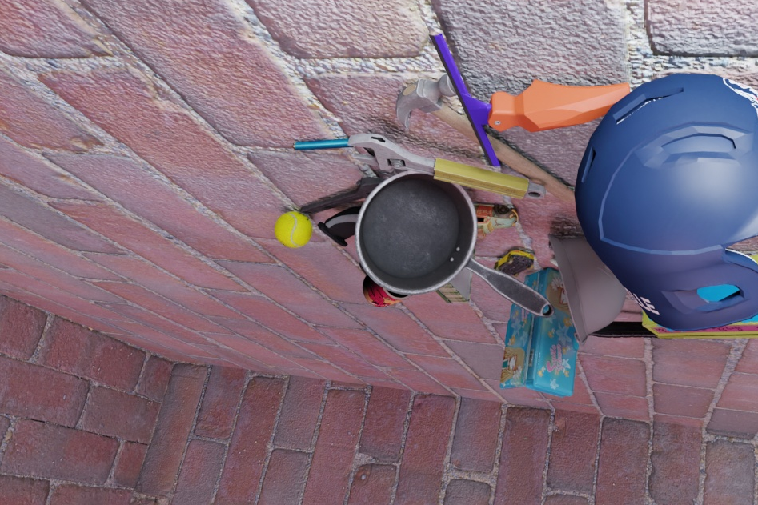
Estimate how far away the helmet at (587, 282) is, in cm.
120.8
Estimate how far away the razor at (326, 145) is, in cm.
101.7
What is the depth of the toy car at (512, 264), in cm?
134.8
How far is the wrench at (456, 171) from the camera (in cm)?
98.3
